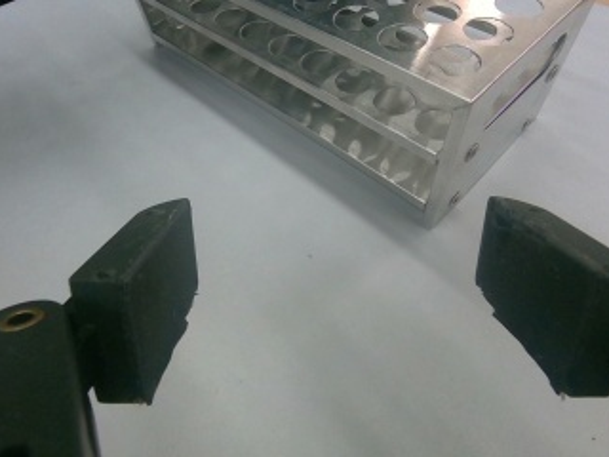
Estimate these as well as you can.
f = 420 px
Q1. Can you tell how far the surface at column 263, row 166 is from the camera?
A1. Maybe 228 mm.

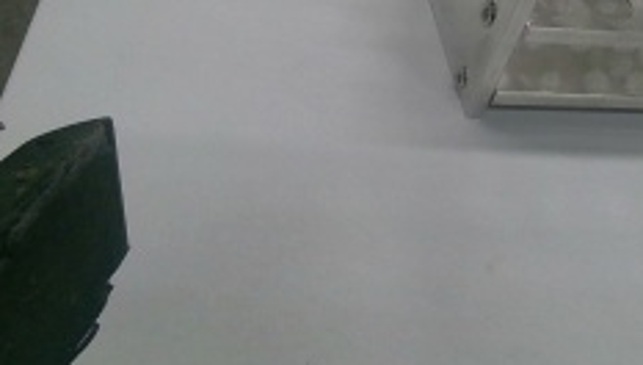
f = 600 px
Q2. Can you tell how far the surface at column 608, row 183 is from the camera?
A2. Maybe 209 mm.

